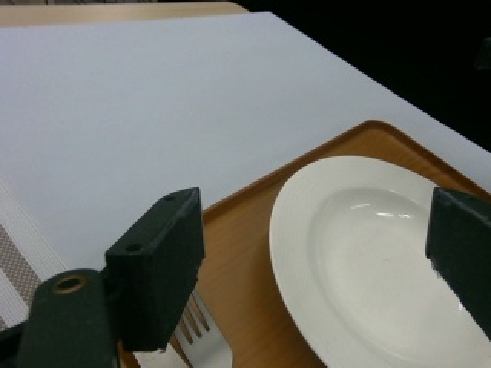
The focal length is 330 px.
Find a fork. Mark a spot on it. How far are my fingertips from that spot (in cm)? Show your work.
Where the fingertips would meet: pixel (317, 206), depth ≈ 11.4 cm
Fork: pixel (206, 348), depth ≈ 19.1 cm
Forward = object depth - fingertip depth = 19.1 - 11.4 = 7.7 cm
Right of the fingertips ≈ -5.7 cm
Down from the fingertips ≈ 8.7 cm
Straight-line distance = sqrt(forward^2 + right^2 + down^2) = sqrt(7.7^2 + (-5.7)^2 + 8.7^2) = 12.9 cm
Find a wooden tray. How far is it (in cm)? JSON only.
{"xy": [237, 287], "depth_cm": 22.7}
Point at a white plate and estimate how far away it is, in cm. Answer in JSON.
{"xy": [379, 315], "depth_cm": 23.9}
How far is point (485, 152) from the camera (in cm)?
49.7
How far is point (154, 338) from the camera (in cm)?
7.1
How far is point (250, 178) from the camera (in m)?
0.310
